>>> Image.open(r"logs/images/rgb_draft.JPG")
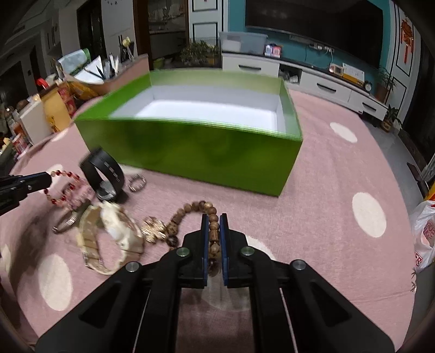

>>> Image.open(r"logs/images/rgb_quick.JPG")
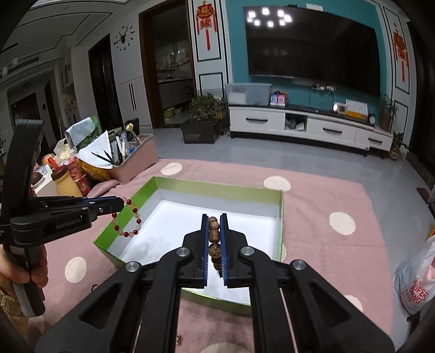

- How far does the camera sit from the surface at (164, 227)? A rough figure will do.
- 33 centimetres
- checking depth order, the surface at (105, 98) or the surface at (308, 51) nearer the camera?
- the surface at (308, 51)
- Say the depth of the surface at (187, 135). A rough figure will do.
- 183 centimetres
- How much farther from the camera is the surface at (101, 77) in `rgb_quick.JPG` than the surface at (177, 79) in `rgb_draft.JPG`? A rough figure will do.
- 235 centimetres
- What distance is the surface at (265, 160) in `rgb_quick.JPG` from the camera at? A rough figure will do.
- 142 centimetres
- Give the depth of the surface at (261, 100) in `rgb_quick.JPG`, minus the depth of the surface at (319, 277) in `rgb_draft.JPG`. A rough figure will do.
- 152 centimetres
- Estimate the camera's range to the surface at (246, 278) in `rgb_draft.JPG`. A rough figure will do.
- 6 centimetres
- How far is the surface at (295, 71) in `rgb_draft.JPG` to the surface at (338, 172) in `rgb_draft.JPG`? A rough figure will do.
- 175 centimetres
